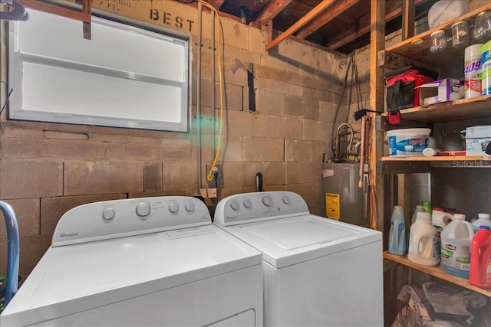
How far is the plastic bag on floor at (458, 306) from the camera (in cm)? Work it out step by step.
Endpoints: (421, 287), (487, 304)
Real size ≈ 38.7 cm
Size in the image = √((487 - 421)² + (304 - 287)²) = 68 px
Focal length ≈ 230 px
Distance = focal length × real size / size in the image = 230 × 38.7 / 68 = 130.9 cm
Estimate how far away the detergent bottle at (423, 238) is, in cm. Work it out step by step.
Endpoints: (423, 211), (423, 266)
Real size ≈ 30.7 cm
Size in the image = 266 - 211 = 55 px
Distance = focal length × real size / size in the image = 230 × 30.7 / 55 = 128.4 cm
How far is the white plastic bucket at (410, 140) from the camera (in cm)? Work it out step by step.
Endpoints: (385, 139), (430, 137)
Real size ≈ 25.0 cm
Size in the image = √((430 - 385)² + (139 - 137)²) = 45 px
Distance = focal length × real size / size in the image = 230 × 25.0 / 45 = 127.8 cm
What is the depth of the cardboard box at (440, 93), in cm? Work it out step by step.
Endpoints: (419, 95), (464, 86)
Real size ≈ 23.3 cm
Size in the image = √((464 - 419)² + (95 - 86)²) = 46 px
Distance = focal length × real size / size in the image = 230 × 23.3 / 46 = 116.5 cm
